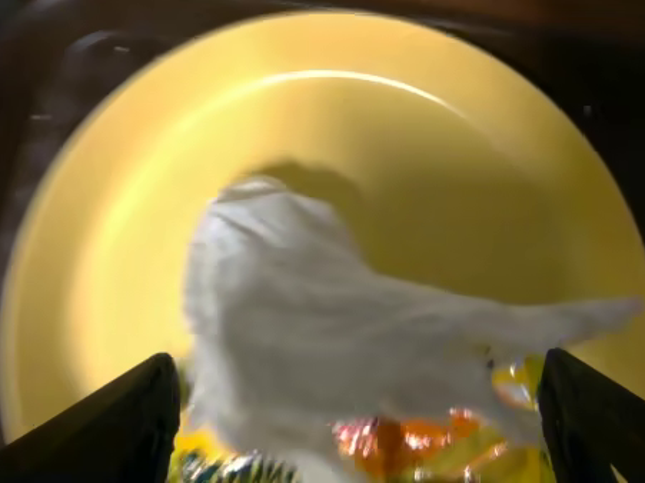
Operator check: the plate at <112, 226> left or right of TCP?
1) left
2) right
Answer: 1
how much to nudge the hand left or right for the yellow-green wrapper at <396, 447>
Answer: 1.2 cm to the right.
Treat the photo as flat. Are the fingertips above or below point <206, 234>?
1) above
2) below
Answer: 2
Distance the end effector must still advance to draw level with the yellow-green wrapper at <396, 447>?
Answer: 1.6 cm.
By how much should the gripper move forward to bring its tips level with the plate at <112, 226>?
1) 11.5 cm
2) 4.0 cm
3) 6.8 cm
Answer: 3
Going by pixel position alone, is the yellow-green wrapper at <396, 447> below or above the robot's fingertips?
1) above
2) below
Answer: 2
